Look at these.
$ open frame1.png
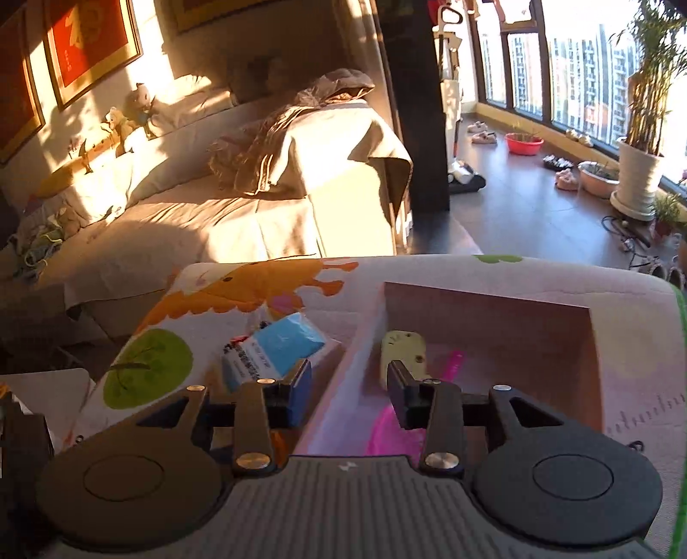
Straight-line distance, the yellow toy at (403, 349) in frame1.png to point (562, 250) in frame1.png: four feet.
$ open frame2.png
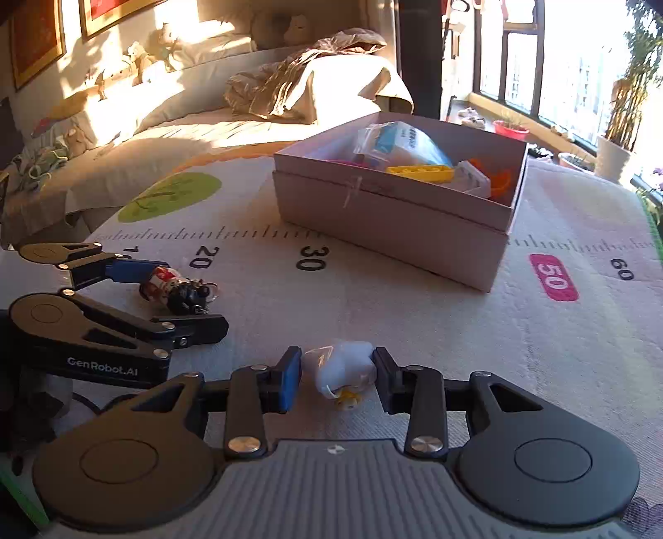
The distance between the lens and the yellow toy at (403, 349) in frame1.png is one foot.
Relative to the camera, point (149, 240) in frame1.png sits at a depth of three feet.
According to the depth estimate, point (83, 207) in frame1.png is four feet from the camera.
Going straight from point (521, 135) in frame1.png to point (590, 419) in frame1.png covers nine feet.
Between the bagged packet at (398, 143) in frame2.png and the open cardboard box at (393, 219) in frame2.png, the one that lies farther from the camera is the bagged packet.
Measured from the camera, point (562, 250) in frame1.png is four feet away.
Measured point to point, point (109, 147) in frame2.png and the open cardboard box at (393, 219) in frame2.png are five feet apart.
